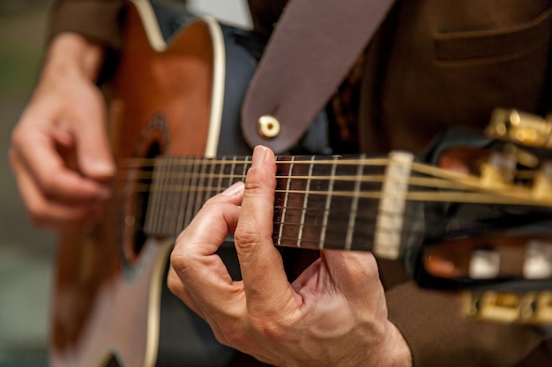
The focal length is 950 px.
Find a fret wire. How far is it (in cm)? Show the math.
Location: (354, 209)
Endpoints: (347, 249), (360, 165)
Size in the image = sqrt((360 - 347)^2 + (249 - 165)^2) = 85 px
Real size ≈ 4.8 cm
Depth = focal length * real size / size in the image = 950 * 4.8 / 85 = 53.6 cm
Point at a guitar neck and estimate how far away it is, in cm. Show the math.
Location: (300, 198)
Endpoints: (152, 190), (406, 203)
Size in the image = sqrt((406 - 152)^2 + (203 - 190)^2) = 254 px
Real size ≈ 15.2 cm
Depth = focal length * real size / size in the image = 950 * 15.2 / 254 = 56.9 cm
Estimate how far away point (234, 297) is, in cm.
65.4
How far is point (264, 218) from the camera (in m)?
0.596
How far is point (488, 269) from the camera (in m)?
0.501
